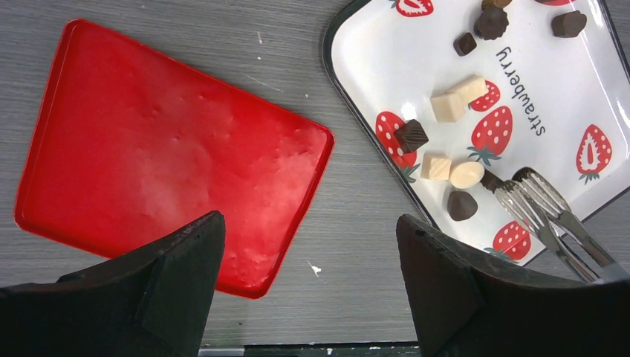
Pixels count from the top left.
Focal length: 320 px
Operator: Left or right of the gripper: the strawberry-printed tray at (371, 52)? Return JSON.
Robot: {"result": "right"}
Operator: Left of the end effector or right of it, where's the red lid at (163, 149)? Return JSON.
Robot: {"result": "left"}
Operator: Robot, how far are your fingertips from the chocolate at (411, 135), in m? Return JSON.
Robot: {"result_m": 0.207}
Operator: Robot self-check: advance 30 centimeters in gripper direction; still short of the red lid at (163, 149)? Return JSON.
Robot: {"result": false}
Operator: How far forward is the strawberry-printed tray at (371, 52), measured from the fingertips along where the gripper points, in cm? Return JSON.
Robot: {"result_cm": 21.0}
